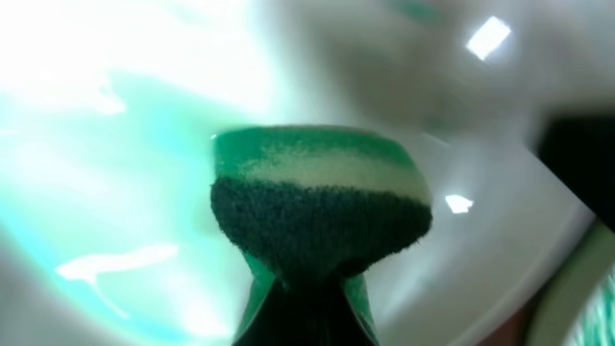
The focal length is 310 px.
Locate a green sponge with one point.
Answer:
(319, 201)

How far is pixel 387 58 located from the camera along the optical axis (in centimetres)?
8.6

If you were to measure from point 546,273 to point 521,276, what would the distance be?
0.054 ft

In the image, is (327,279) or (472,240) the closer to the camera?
(327,279)

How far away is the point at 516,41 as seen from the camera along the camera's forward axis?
0.100 m

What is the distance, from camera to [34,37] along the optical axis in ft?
0.220

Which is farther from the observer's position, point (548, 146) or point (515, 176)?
point (515, 176)

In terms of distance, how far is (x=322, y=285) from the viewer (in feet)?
0.254

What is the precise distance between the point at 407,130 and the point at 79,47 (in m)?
0.089

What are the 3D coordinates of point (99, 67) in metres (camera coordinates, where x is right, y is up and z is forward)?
(-0.048, 0.025, 0.072)

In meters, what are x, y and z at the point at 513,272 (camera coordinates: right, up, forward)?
(0.098, -0.047, 0.147)

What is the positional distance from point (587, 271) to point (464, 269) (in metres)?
0.082

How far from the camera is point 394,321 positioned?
138 mm

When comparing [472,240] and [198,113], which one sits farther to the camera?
[472,240]

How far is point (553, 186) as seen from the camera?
5.15 inches

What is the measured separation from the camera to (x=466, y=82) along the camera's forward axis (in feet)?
0.324

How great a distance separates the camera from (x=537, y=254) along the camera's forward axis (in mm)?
146

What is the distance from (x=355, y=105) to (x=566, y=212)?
0.121 meters
